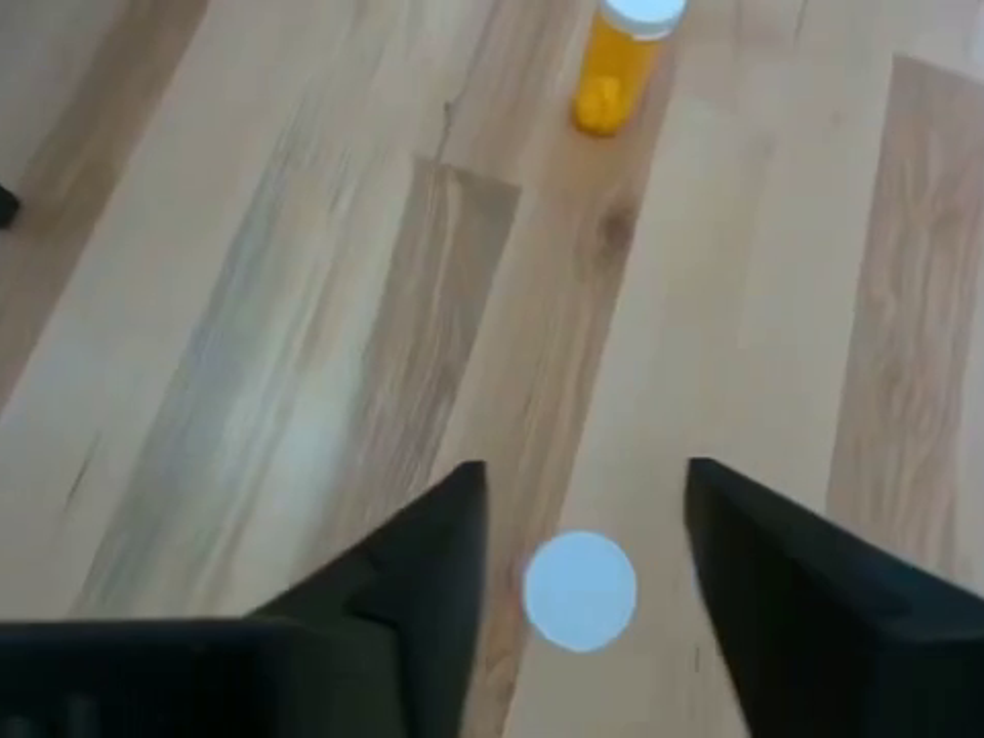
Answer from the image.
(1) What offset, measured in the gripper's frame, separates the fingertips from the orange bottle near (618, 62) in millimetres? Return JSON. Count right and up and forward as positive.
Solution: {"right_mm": 20, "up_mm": 78, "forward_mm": 147}
